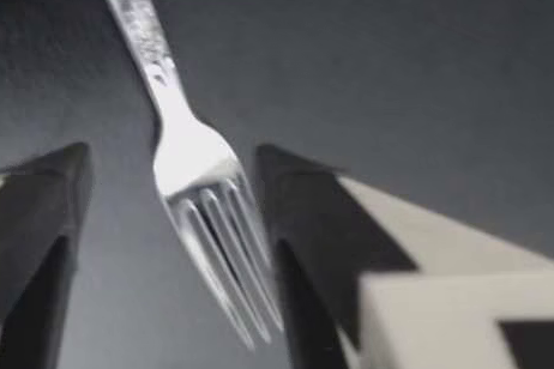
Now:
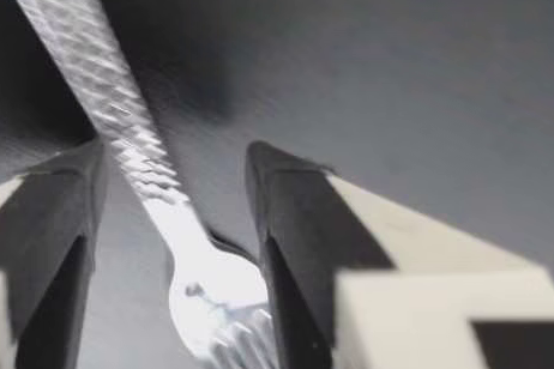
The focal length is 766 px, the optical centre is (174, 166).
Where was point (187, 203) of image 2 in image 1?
[173, 71]
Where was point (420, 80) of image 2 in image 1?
out of view
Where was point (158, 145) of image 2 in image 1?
[154, 17]
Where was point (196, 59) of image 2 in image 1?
out of view
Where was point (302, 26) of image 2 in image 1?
out of view
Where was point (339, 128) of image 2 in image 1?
[297, 19]
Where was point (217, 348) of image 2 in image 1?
[188, 206]
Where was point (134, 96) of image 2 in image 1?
out of view
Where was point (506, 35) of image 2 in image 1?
out of view
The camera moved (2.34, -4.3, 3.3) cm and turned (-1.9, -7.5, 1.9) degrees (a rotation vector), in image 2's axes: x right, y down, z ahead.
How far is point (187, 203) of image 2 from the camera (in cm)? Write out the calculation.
Match in image 1: (173, 71)
Lens distortion: small
Without the rotation = (173, 71) rotated by (1.9, 7.5, -1.9) degrees = (270, 43)
Disparity in y = 43 − 203 = -160 px
Pixels from centre = 43 − 166 = -123 px
Depth = (focal length × move down − pixels from centre × move ahead) ÷ disparity = (766 × (-4.3) − (-123) × 3.3) ÷ (-160) = (-3293.8 − (-405.9)) ÷ (-160) = -2887.9 ÷ (-160) = 18.0 cm
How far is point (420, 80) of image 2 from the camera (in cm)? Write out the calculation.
Match in image 1: out of view, so can't triangulate
Depth by eye ≈ 18.1 cm
